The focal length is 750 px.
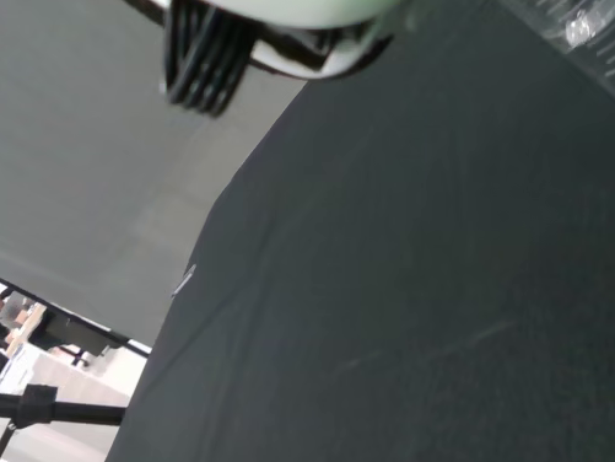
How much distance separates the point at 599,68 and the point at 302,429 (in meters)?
0.235

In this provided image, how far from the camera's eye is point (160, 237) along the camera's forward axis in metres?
2.012

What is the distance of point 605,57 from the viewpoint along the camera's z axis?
151 mm

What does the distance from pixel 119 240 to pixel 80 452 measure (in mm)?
1035

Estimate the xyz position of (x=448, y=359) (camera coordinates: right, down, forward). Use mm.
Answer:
(51, 46, 267)

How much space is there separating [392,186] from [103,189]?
156.9 cm

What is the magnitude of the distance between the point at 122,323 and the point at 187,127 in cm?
97.1

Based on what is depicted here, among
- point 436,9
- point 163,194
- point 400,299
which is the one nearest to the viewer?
point 400,299

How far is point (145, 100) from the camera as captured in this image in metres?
1.626

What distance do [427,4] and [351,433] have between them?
36.9cm

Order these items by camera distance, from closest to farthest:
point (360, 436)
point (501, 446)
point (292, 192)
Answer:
point (501, 446), point (360, 436), point (292, 192)

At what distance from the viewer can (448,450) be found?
0.780ft

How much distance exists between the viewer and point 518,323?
0.242 meters

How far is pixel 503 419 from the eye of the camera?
0.222 meters

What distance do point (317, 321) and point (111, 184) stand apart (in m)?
1.549

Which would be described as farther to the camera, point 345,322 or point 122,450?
point 122,450

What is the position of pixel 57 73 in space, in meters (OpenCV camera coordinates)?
(-0.519, -0.328, 1.586)

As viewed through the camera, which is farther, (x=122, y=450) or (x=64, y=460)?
(x=64, y=460)

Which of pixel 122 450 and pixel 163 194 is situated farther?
pixel 163 194

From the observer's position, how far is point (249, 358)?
0.471 m

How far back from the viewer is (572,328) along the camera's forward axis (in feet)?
0.714

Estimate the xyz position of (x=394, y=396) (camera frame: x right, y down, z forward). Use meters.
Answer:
(0.033, 0.064, 0.287)

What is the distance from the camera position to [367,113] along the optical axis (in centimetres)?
54.5
